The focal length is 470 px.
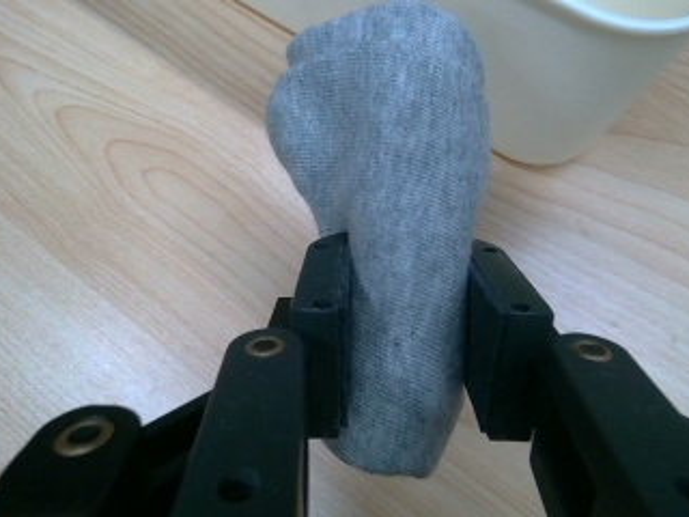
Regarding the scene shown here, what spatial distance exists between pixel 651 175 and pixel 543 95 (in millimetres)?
70

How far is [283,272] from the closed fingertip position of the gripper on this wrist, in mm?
68

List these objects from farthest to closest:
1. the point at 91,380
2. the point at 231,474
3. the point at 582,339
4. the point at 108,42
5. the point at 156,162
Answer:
the point at 108,42
the point at 156,162
the point at 91,380
the point at 582,339
the point at 231,474

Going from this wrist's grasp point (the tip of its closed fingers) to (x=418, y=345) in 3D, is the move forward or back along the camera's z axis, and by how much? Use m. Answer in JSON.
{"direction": "back", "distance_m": 0.028}

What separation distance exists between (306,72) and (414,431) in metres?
0.071

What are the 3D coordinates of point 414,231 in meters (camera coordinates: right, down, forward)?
(0.013, -0.005, 0.084)

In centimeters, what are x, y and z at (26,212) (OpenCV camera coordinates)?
(-12.3, -1.8, 18.6)

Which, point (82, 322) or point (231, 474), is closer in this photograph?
point (231, 474)

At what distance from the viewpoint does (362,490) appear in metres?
0.147

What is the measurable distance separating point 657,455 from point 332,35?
3.27 inches

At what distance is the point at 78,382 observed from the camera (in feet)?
0.539

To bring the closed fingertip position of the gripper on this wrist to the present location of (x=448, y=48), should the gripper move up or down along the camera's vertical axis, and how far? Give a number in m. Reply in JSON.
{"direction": "up", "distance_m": 0.043}

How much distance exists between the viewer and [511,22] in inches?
4.63

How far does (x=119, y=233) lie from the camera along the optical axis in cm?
18.0

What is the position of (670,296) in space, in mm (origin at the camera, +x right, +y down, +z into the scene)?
(113, 13, 157)

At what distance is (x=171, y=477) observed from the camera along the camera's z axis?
63 mm

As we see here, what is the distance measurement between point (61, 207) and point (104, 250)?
0.027 m

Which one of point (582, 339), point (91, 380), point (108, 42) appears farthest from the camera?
point (108, 42)

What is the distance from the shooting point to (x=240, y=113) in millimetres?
192

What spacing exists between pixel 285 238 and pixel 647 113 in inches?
5.90

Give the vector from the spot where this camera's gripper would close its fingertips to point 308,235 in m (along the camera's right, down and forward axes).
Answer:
(-0.026, -0.015, 0.062)

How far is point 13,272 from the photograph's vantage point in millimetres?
179

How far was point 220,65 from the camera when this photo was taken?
0.200m

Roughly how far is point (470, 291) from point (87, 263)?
0.490ft

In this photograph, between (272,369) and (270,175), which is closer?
(272,369)

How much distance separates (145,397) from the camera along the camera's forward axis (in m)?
0.161

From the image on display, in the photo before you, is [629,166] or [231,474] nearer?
[231,474]
